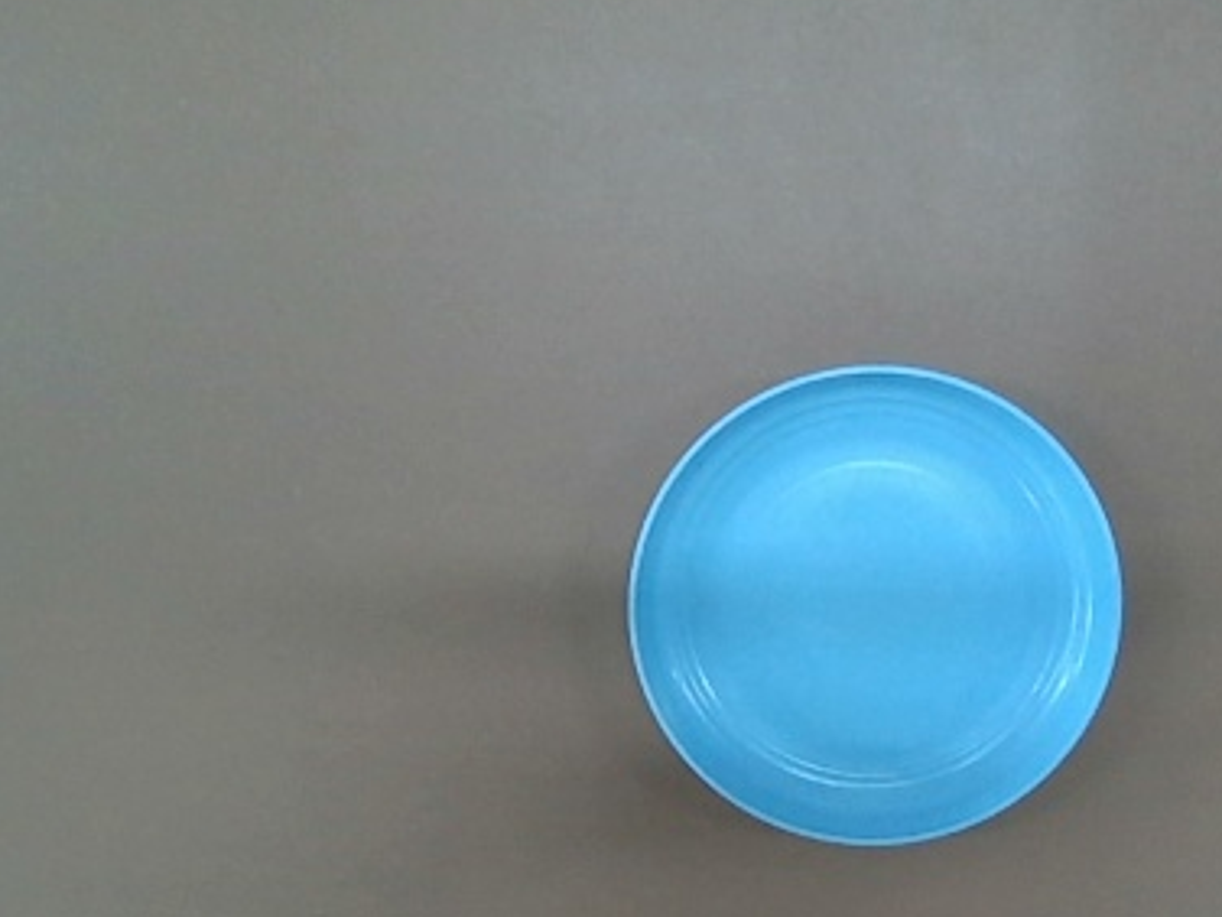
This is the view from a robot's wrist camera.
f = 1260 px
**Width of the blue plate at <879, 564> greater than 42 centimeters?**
no

